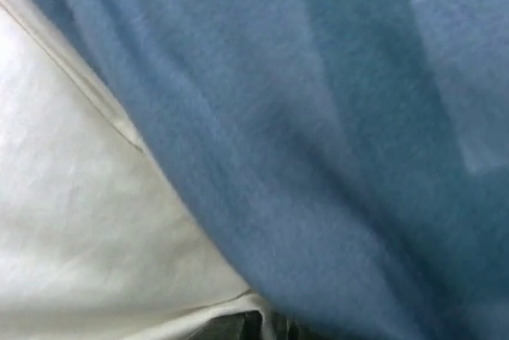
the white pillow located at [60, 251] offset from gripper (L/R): 0.060 metres to the left
